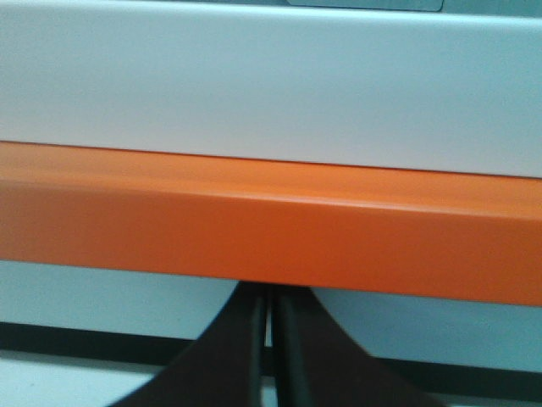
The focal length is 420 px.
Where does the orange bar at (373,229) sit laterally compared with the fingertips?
I'd say 20mm to the right.
